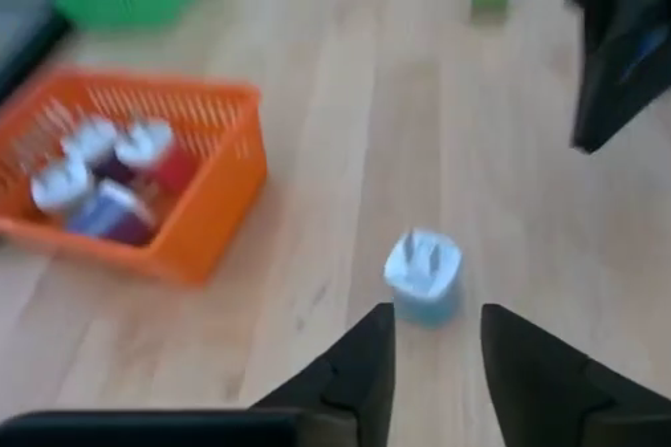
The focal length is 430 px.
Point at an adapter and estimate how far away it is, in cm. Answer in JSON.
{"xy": [422, 276], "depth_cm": 18.2}
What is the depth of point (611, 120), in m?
0.15
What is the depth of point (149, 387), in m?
0.20
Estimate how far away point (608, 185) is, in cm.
23.5
